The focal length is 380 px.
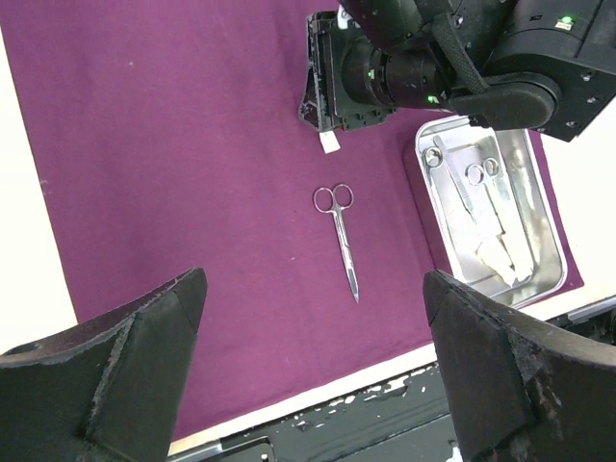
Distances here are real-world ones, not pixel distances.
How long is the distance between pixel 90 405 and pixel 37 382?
0.059 ft

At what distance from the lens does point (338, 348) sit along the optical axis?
429 mm

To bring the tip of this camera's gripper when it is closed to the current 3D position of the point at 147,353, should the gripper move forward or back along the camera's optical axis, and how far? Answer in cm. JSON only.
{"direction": "back", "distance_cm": 5.0}

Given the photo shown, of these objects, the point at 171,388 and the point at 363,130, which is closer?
the point at 171,388

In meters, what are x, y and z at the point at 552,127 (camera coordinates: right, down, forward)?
(0.146, -0.063, 0.226)

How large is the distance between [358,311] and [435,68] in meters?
0.28

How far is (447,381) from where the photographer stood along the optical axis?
0.12m

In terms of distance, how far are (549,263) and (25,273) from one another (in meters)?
0.60

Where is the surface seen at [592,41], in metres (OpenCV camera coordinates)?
(0.144, -0.097, 0.191)

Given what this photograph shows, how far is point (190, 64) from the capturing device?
407mm

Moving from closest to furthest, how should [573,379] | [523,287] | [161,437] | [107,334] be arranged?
[573,379], [107,334], [161,437], [523,287]

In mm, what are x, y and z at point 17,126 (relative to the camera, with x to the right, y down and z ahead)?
(-287, -102, 361)

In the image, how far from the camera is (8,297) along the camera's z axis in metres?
0.35

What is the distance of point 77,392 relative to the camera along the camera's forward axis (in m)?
0.07

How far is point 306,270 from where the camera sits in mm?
426

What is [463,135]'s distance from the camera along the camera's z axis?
488mm

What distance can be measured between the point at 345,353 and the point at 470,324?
0.35 meters

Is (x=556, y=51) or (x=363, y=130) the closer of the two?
(x=556, y=51)

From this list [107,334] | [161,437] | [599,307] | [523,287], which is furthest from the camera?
[599,307]

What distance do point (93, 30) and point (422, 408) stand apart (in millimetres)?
558

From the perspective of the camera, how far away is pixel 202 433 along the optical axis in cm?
38.7

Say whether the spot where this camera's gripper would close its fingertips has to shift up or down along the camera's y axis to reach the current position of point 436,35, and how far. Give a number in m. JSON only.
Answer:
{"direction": "up", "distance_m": 0.135}

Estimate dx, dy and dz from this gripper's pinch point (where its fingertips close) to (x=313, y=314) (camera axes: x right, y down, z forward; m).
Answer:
(0.000, 0.074, 0.275)

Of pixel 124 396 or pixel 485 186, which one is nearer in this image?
pixel 124 396

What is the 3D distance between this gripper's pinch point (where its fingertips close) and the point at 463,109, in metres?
0.16

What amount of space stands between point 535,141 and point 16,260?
0.64 metres

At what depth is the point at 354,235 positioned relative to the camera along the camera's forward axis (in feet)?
1.46
